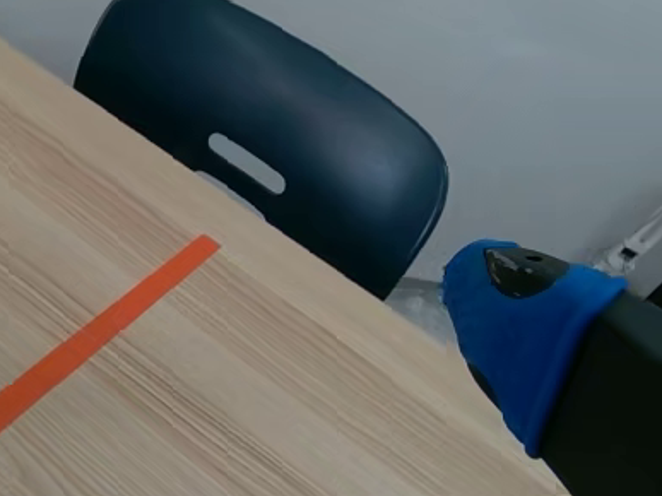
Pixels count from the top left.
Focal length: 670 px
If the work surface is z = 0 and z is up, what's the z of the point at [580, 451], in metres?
Roughly 0.311 m
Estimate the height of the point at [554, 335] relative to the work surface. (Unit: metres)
Roughly 0.320 m
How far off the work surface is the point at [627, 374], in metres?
Roughly 0.326 m
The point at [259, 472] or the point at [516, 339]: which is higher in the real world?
The point at [516, 339]
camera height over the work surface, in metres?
Roughly 0.371 m
